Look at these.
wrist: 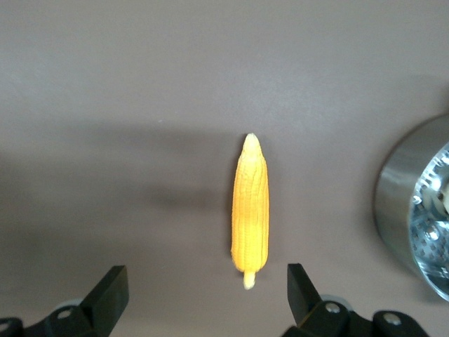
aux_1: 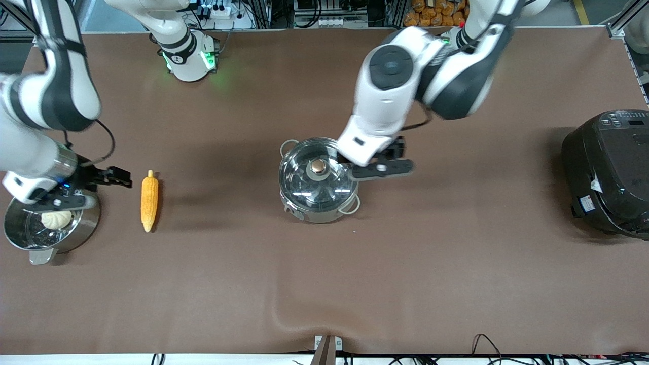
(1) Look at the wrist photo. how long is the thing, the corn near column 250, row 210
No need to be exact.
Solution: About 8 inches
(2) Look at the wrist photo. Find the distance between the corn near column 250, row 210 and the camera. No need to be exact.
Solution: About 13 inches
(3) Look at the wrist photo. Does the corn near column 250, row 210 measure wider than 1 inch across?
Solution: Yes
